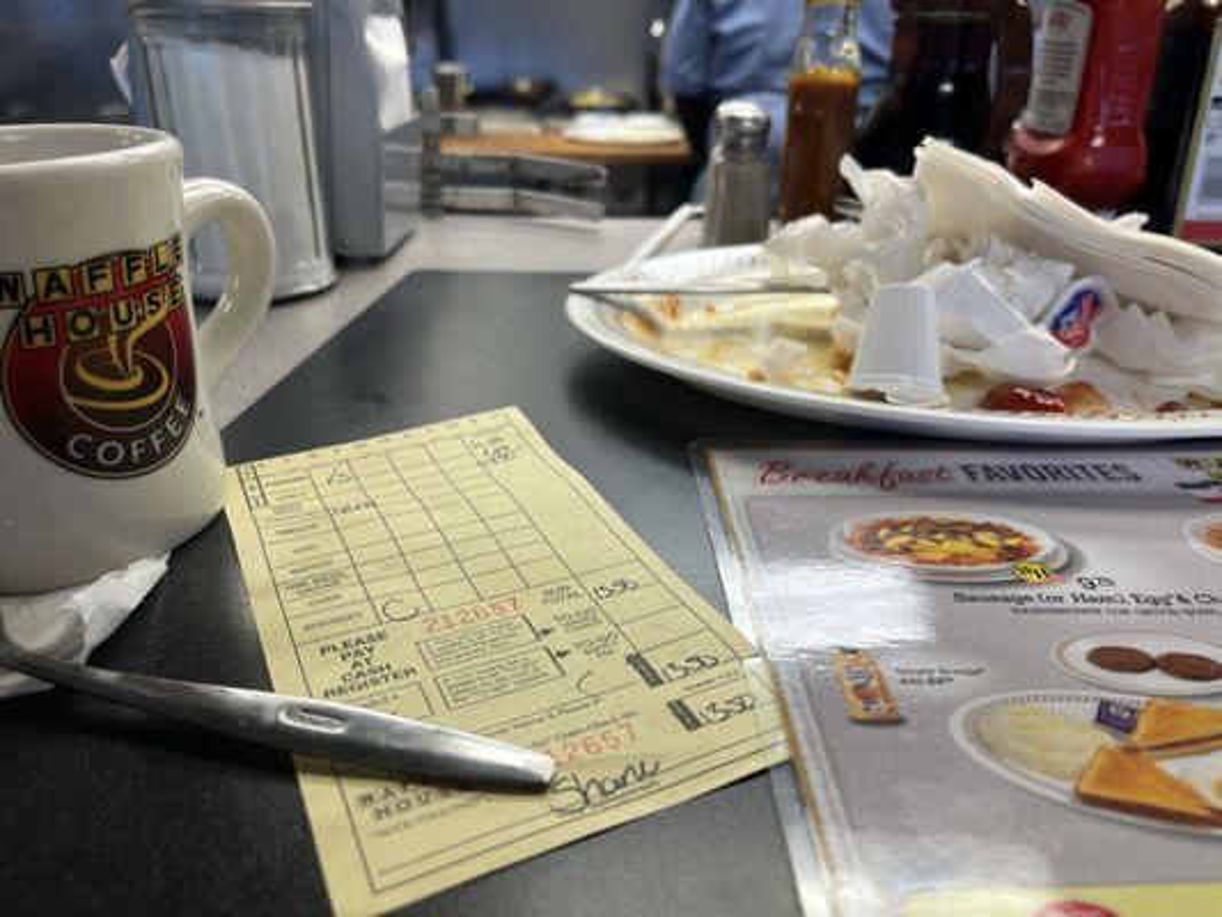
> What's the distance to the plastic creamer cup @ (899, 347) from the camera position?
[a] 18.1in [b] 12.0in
[a]
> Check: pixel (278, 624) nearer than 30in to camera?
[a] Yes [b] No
[a]
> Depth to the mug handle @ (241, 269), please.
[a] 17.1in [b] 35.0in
[a]
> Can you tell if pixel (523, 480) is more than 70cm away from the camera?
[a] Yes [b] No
[b]
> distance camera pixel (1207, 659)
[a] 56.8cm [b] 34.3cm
[b]
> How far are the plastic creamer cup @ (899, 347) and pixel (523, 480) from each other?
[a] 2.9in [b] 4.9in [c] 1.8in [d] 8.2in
[b]
